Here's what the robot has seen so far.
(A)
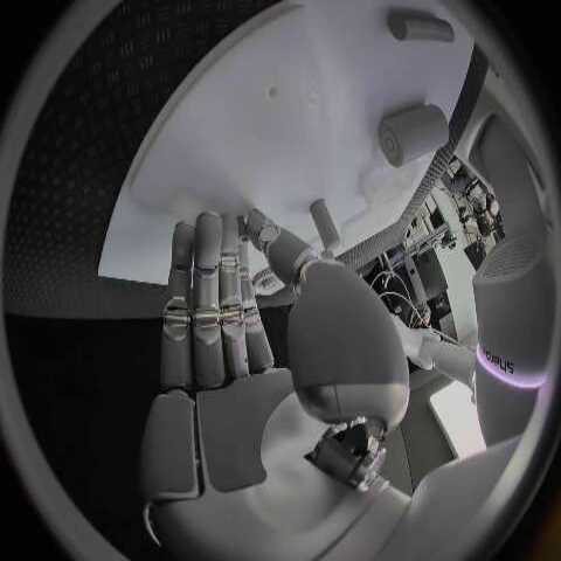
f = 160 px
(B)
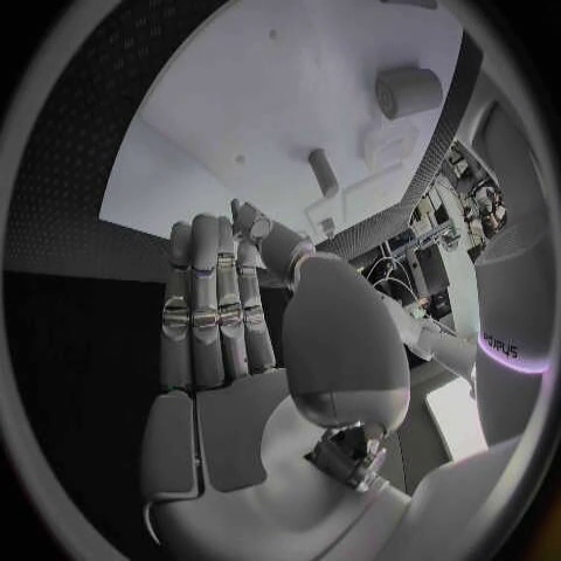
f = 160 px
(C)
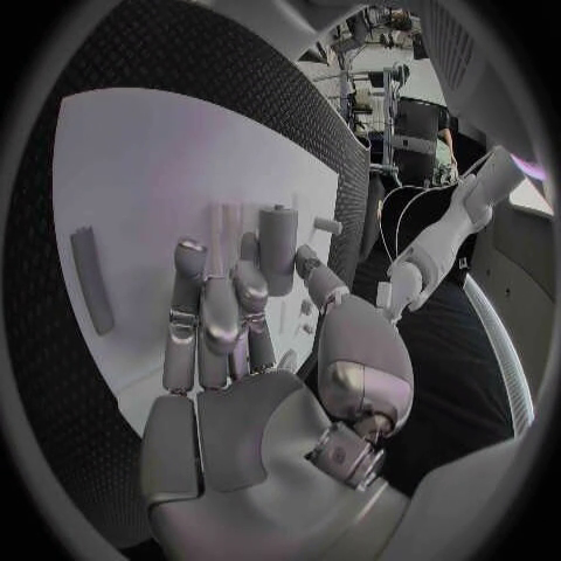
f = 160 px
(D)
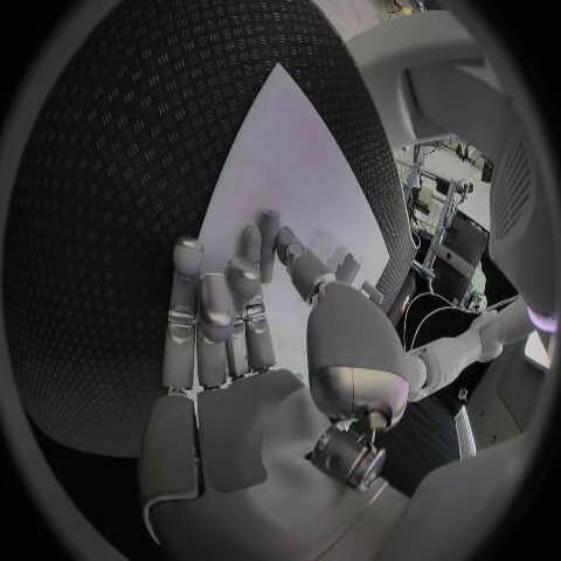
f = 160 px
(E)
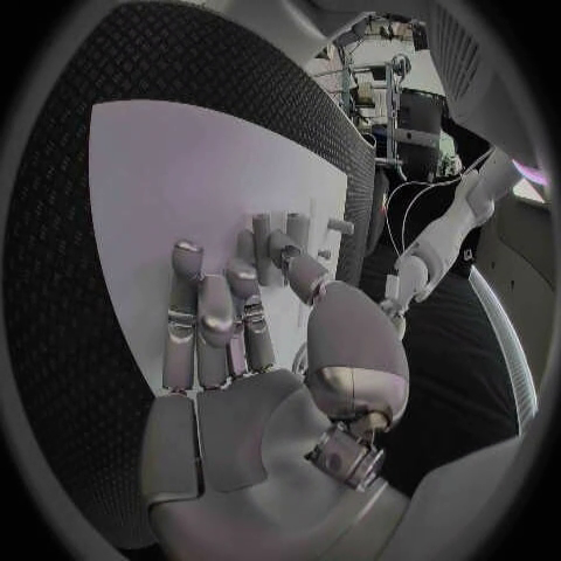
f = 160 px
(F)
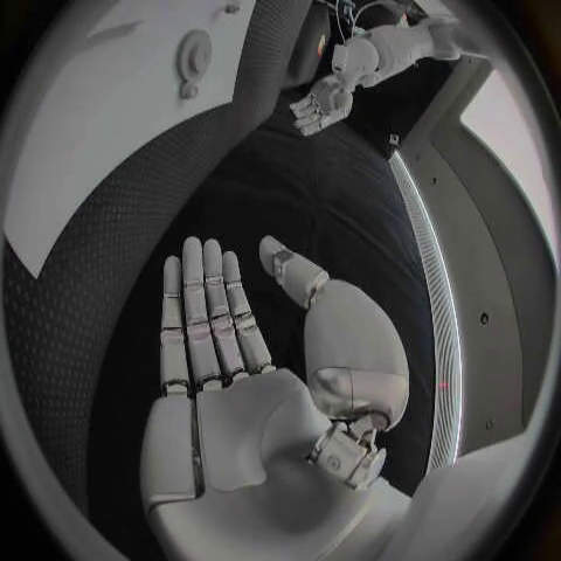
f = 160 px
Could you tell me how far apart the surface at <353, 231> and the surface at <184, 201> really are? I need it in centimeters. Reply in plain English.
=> As the crow flies, the surface at <353, 231> to the surface at <184, 201> is 93.7cm.
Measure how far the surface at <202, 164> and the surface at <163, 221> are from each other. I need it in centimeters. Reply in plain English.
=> The distance of the surface at <202, 164> from the surface at <163, 221> is about 13.2cm.
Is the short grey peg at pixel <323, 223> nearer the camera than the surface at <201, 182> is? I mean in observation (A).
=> Nope.
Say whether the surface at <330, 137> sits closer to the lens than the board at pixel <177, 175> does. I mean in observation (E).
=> Nope.
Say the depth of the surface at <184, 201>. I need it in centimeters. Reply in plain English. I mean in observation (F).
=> The camera sees the surface at <184, 201> at a depth of 27.0cm.
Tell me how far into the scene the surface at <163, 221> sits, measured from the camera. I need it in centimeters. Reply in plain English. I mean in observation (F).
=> The range from the camera to the surface at <163, 221> is 22.6cm.
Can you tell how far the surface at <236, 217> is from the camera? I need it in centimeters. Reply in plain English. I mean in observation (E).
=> The depth of the surface at <236, 217> is 12.5cm.
